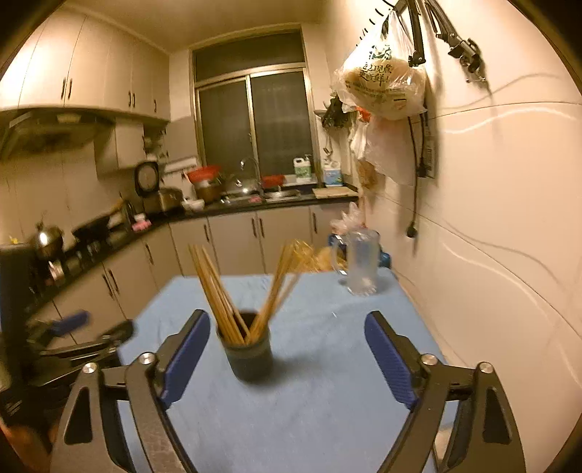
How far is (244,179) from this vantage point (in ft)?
6.554

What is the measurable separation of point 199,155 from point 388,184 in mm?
1725

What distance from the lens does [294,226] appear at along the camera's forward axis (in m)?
1.510

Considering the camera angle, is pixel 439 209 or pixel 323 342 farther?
pixel 439 209

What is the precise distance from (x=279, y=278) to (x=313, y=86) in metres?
1.975

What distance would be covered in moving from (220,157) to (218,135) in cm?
22.8

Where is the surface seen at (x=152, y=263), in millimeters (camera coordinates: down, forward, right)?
(83, 1318, -911)

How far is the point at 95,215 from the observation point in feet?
4.027

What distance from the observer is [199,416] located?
0.824ft

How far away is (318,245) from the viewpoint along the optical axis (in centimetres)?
155.1

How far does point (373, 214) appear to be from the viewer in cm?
112.3

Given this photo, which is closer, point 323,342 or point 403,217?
point 323,342

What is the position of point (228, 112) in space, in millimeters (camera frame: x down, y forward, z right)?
(-1308, 1765, -549)

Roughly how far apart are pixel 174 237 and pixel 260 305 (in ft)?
4.482

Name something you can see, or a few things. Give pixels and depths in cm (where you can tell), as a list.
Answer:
- clear glass mug [359, 260]
- holder [249, 355]: 29.4 cm

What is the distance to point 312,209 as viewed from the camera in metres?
1.458

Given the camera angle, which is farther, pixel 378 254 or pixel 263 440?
pixel 378 254

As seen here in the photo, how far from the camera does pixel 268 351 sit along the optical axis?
319 millimetres
